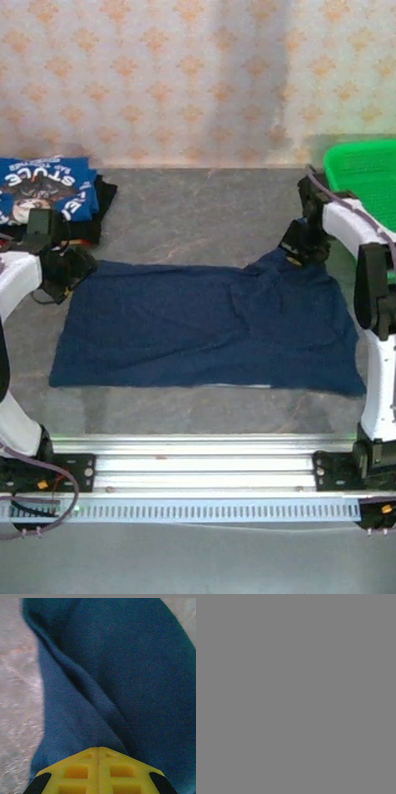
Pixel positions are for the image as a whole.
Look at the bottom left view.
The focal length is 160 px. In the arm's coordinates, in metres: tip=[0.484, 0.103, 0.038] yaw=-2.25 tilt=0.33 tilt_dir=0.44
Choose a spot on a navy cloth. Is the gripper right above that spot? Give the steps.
Navy cloth: pixel (138, 679)
Spot straight below the gripper: (104, 744)
Gap right in the image ≈ 0.019 m
Gap up in the image ≈ 0.044 m
Image right, in the arm's axes = (cos(yaw), sin(yaw)) = (cos(-2.25), sin(-2.25)) = (-0.628, -0.778)
Image up, in the arm's axes = (-sin(yaw), cos(yaw)) = (0.778, -0.628)
Move = gap right · image right + gap up · image up = 0.019 · (-0.628, -0.778) + 0.044 · (0.778, -0.628) = (0.022, -0.042) m
Goal = tip + move = (0.484, 0.103) + (0.022, -0.042) = (0.506, 0.061) m
Length of the move = √(0.022² + (-0.042)²) = 0.047 m
Lined up (within 0.02 m)? 0.047 ≥ 0.02, so no
